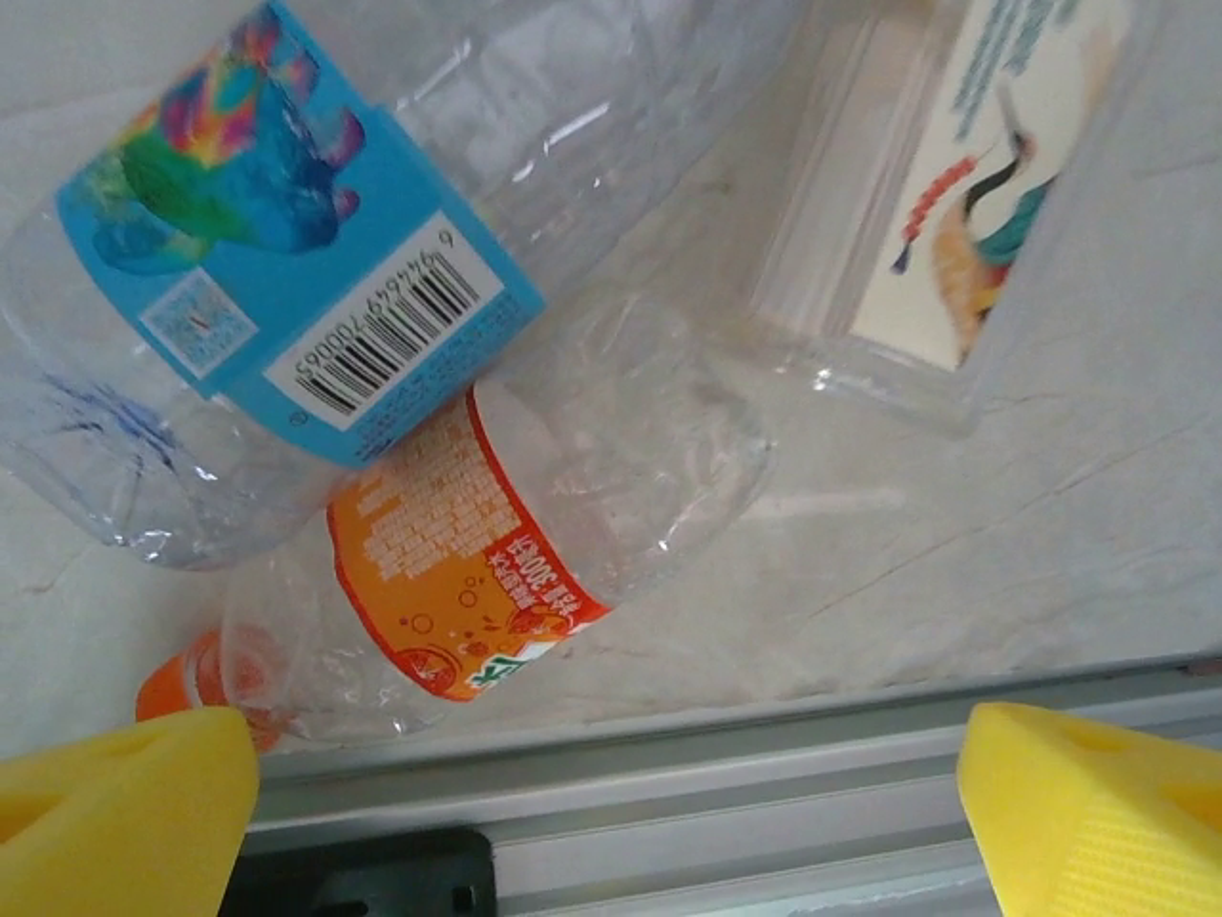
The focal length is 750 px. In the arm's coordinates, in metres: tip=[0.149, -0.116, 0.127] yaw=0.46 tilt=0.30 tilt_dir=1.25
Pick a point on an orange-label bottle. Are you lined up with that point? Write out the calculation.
Orange-label bottle: pixel (480, 554)
Spot straight below the gripper: (546, 584)
Error right in the image ≈ -0.012 m
Error up in the image ≈ 0.005 m
Image right, in the arm's axes = (cos(yaw), sin(yaw)) = (cos(0.46), sin(0.46)) = (0.896, 0.444)
Image up, in the arm's axes = (-sin(yaw), cos(yaw)) = (-0.444, 0.896)
Move = error right * image right + error up * image up = -0.012 * (0.896, 0.444) + 0.005 * (-0.444, 0.896) = (-0.013, -0.001) m
Goal = tip + move = (0.149, -0.116) + (-0.013, -0.001) = (0.136, -0.117) m
Length of the move = sqrt((-0.013)^2 + (-0.001)^2) = 0.013 m
Lined up (within 0.02 m)? 0.013 < 0.02, so yes
